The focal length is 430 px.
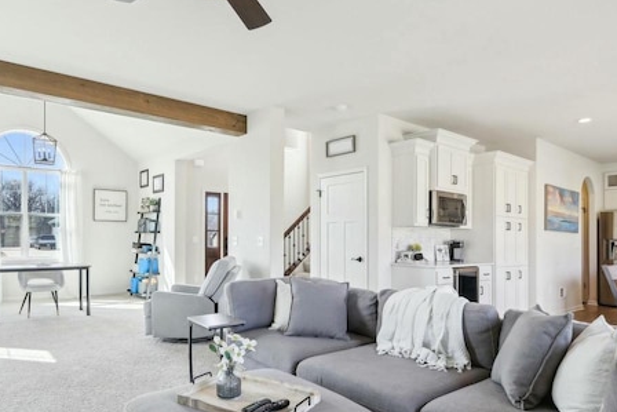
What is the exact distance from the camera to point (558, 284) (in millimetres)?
7159

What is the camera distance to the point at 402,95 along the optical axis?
4.70 metres

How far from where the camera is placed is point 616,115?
5.46 meters

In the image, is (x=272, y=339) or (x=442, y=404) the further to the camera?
(x=272, y=339)

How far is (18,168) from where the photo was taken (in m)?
7.32

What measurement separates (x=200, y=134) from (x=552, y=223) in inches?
228

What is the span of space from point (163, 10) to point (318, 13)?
41.6 inches

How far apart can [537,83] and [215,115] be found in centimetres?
343

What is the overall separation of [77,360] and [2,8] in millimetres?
2953

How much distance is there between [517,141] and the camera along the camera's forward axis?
265 inches

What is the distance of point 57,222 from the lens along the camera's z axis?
7679 millimetres

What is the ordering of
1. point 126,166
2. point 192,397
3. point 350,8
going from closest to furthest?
point 192,397 < point 350,8 < point 126,166

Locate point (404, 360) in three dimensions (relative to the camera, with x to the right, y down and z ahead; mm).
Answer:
(562, 919, 2507)

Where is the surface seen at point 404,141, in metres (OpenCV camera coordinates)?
(1.15, -0.77, 5.32)

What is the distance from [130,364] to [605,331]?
3.57 metres

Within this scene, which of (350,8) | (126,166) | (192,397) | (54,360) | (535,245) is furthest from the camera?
(126,166)

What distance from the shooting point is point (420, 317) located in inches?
104

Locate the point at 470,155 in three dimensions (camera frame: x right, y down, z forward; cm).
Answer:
(217, -67, 599)

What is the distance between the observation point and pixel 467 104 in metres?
5.01

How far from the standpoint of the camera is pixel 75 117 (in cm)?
789

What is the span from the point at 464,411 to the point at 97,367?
319cm

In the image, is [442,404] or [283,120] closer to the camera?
[442,404]

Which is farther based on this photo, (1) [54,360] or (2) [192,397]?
(1) [54,360]
